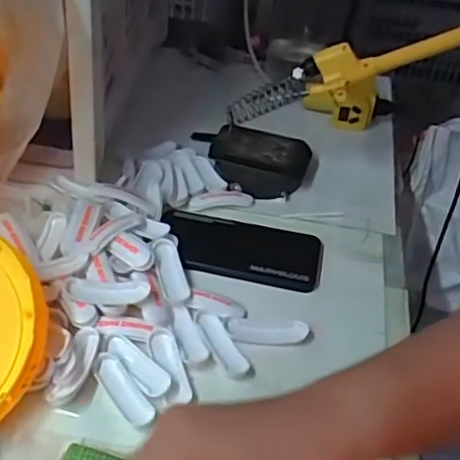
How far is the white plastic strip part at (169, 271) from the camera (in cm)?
53.0
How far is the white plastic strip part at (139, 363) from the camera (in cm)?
46.8
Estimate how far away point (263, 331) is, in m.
0.489
